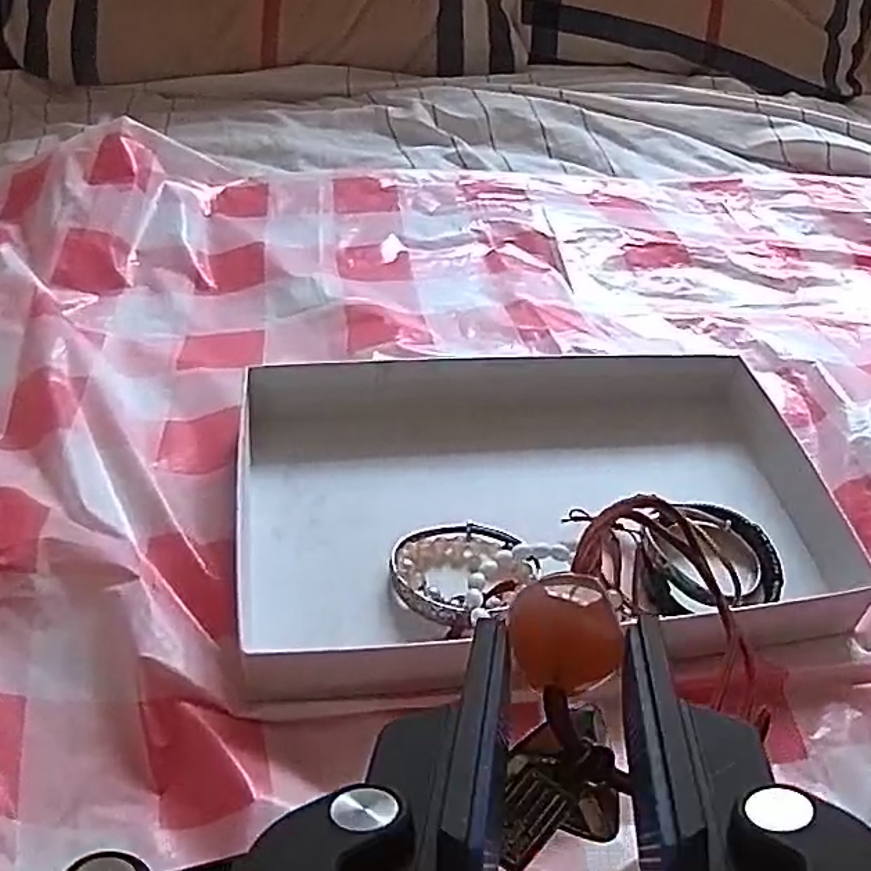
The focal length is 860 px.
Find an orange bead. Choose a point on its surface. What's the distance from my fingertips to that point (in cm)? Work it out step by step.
Where the fingertips would meet: at (553, 654), depth ≈ 13.1 cm
Orange bead: at (564, 632), depth ≈ 11.9 cm
Ahead = object depth − fingertip depth = 11.9 − 13.1 = -1.2 cm
Right of the fingertips ≈ 0.2 cm
Down from the fingertips ≈ -0.6 cm
Total distance = √(ahead² + right² + down²) = √((-1.2)² + 0.2² + (-0.6)²) = 1.4 cm
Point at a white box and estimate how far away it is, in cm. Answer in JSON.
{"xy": [356, 457], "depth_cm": 43.7}
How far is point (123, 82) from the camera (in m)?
0.830
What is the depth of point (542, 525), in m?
0.424
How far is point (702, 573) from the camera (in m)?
0.398
